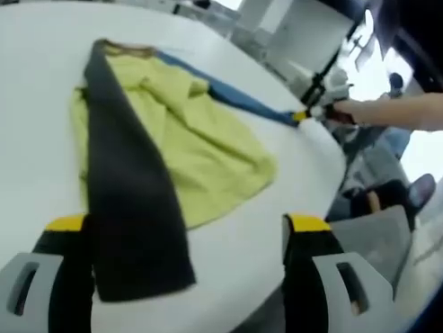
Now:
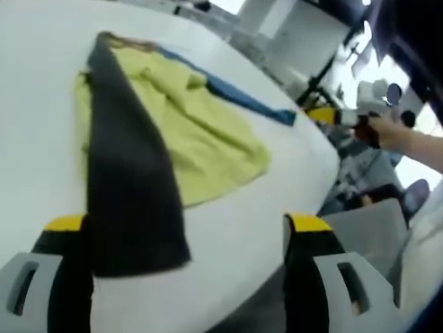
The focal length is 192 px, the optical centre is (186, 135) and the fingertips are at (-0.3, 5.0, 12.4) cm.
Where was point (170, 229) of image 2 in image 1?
[174, 253]
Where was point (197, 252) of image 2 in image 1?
[201, 273]
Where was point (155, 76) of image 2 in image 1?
[155, 87]
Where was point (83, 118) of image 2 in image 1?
[80, 138]
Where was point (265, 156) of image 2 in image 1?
[271, 166]
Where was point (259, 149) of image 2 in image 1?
[264, 160]
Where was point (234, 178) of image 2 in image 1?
[239, 193]
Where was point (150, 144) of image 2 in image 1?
[150, 163]
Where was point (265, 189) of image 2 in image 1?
[271, 201]
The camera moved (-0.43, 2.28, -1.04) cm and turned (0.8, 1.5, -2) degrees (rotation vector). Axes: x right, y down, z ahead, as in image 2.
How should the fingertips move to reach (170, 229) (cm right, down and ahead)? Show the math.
Match in image 1: (174, 253)
Lens distortion: too large to triangulate
Estimated depth ≈ 15.7 cm
Right of the camera ≈ -1.4 cm
Down from the camera ≈ 8.4 cm
From the fingertips = (right, down, depth) - fingertips = (-1.4, 8.4, 15.7) - (-0.3, 5.0, 12.4) = (-1.1, 3.4, 3.3) cm
Between the fingers? no
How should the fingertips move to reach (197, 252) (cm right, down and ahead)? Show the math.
Match in image 1: (201, 273)
Lens distortion: too large to triangulate
Estimated depth ≈ 15.5 cm
Right of the camera ≈ 1.0 cm
Down from the camera ≈ 10.9 cm
From the fingertips = (right, down, depth) - fingertips = (1.0, 10.9, 15.5) - (-0.3, 5.0, 12.4) = (1.3, 5.9, 3.1) cm
Between the fingers? no
